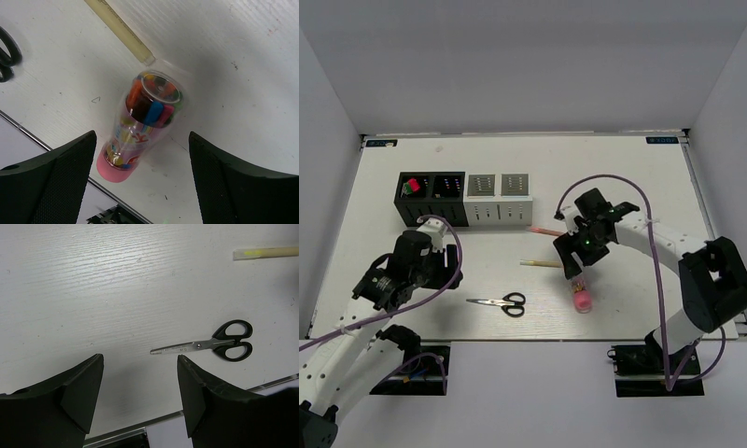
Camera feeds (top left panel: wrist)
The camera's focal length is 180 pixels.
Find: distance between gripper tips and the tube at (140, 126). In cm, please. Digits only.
1.3
